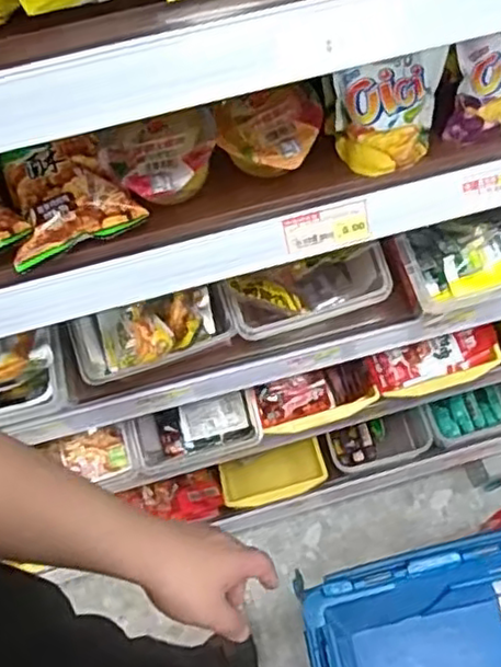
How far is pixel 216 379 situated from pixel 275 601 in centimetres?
67.3

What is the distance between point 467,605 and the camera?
878 mm

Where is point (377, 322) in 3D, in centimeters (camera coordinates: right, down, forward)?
(14.5, -1.3, 80.3)

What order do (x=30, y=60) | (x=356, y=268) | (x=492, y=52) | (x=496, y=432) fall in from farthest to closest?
(x=496, y=432) → (x=356, y=268) → (x=492, y=52) → (x=30, y=60)

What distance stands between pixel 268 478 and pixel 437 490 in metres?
0.382

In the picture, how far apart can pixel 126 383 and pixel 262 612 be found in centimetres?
70.6

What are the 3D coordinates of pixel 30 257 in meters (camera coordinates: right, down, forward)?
(-0.166, -0.058, 0.556)

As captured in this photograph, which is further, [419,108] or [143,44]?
[419,108]

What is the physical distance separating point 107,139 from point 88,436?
516 mm

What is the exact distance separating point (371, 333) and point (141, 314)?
0.857ft

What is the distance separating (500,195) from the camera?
58.2 cm

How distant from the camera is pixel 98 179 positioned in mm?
547

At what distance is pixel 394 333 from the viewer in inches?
31.89

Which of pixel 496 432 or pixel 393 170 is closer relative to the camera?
pixel 393 170

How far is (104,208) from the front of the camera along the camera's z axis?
549 mm

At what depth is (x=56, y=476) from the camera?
491 mm

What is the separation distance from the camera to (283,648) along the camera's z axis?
4.308ft

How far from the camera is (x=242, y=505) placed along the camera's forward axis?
1.198 meters

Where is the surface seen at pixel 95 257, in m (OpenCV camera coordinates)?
(-0.119, -0.059, 0.563)

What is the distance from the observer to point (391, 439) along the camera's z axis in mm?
1248

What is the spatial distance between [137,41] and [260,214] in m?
0.202

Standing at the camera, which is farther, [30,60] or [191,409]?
[191,409]

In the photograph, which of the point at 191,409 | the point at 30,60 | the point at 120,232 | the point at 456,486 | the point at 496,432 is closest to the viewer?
the point at 30,60
